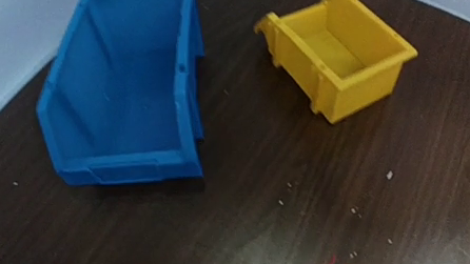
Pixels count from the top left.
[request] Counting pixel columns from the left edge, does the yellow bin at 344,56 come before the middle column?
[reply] no
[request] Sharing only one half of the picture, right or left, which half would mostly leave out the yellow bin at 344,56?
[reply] left
